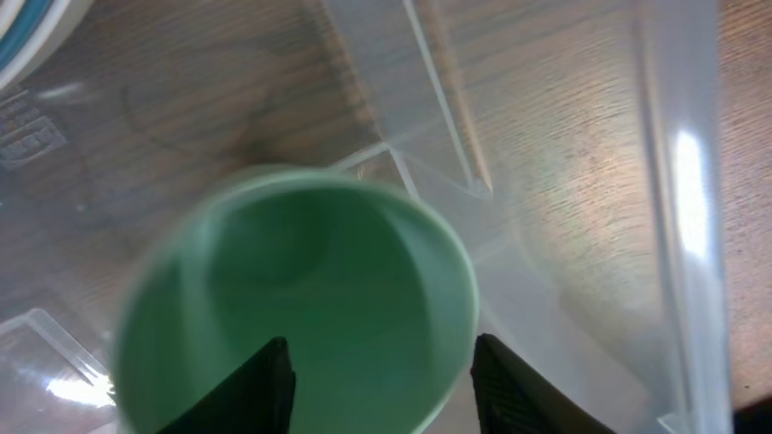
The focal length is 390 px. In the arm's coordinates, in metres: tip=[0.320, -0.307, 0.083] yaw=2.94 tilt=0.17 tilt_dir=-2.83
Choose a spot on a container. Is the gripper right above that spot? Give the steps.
Container: pixel (524, 109)
Where the gripper would land: (357, 226)
Error right in the picture ~ 0.076 m
Error up in the picture ~ 0.048 m
Picture right, in the arm's axes = (cos(yaw), sin(yaw)) = (cos(2.94), sin(2.94)) = (-0.980, 0.200)
Picture up, in the arm's axes = (-sin(yaw), cos(yaw)) = (-0.200, -0.980)
Move = error right * picture right + error up * picture up = 0.076 * (-0.980, 0.200) + 0.048 * (-0.200, -0.980) = (-0.084, -0.032) m
Goal = tip + move = (0.320, -0.307) + (-0.084, -0.032) = (0.236, -0.339) m
Length of the move = sqrt((-0.084)**2 + (-0.032)**2) = 0.090 m
Lined up (within 0.02 m)? 0.090 >= 0.02, so no
